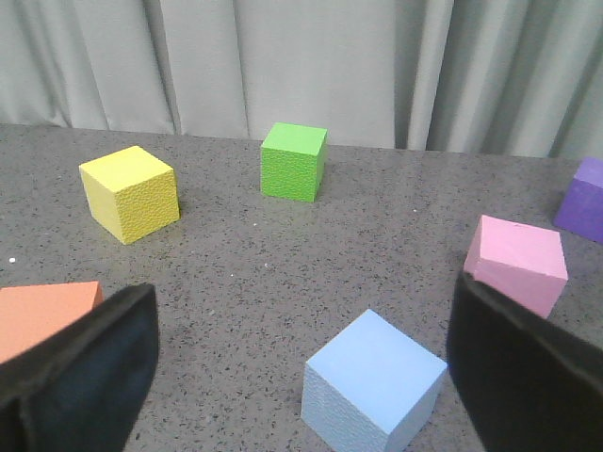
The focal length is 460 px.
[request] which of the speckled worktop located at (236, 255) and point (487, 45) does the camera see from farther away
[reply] point (487, 45)
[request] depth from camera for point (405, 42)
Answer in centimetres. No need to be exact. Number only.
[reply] 56
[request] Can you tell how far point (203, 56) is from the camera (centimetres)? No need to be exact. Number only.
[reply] 54
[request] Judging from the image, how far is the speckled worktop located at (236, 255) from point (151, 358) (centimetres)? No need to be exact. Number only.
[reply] 33
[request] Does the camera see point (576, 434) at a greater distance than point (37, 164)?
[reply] no
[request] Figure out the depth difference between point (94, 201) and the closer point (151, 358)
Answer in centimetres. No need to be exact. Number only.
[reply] 34
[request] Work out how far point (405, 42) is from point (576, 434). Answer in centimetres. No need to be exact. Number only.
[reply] 55
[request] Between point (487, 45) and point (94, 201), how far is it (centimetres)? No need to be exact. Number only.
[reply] 47
